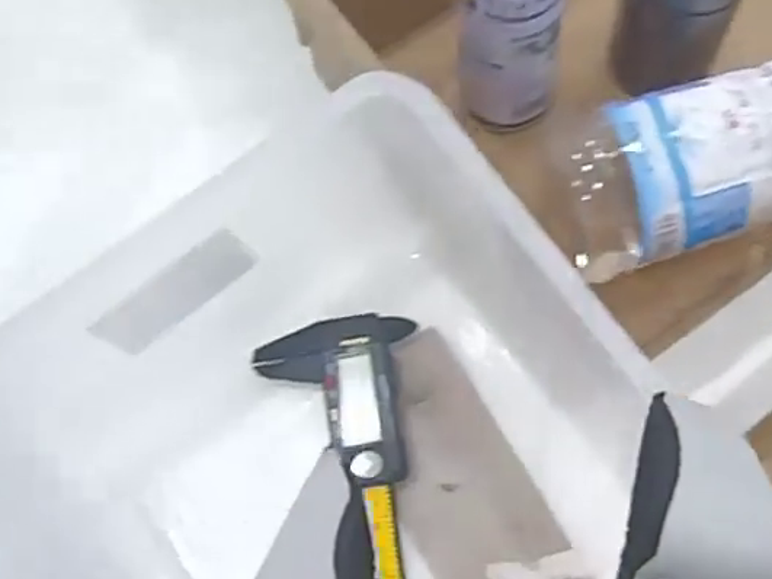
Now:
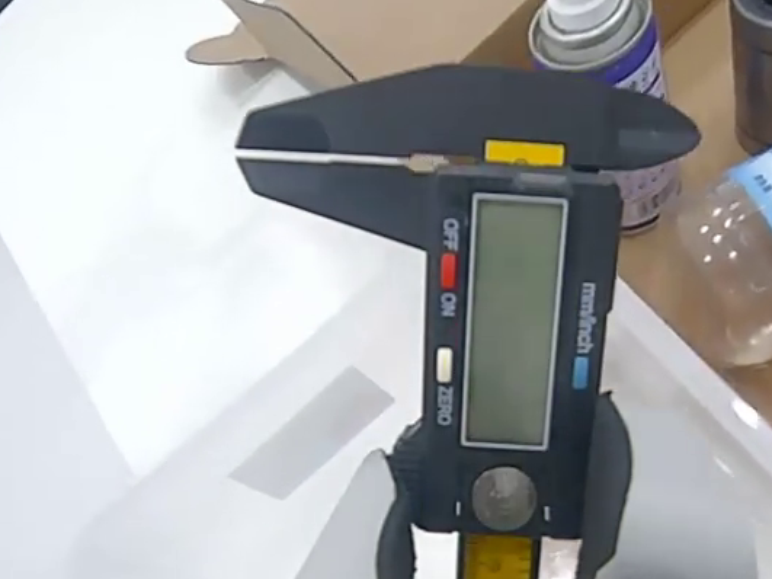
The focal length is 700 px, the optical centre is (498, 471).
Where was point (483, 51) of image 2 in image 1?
out of view
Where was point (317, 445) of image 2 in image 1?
[185, 291]
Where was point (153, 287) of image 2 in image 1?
out of view
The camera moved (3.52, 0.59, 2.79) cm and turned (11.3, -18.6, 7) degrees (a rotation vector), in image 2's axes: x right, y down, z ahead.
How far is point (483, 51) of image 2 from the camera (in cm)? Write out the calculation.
Match in image 1: out of view, so can't triangulate
Depth by eye: about 29.3 cm
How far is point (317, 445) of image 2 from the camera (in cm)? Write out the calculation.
Match in image 1: (185, 291)
Lens distortion: small
Without the rotation = (185, 291) rotated by (-11.3, 18.6, -7) degrees = (426, 464)
Parallax in x = 426 - 317 = 109 px
Pixels from centre = 426 - 498 = -72 px
Depth = (focal length * move right - pixels from centre * move ahead) / parallax = (700 * 3.52 - (-72) * 2.79) / 109 = (2464 - (-200.88)) / 109 = 2664.88 / 109 = 24.4 cm
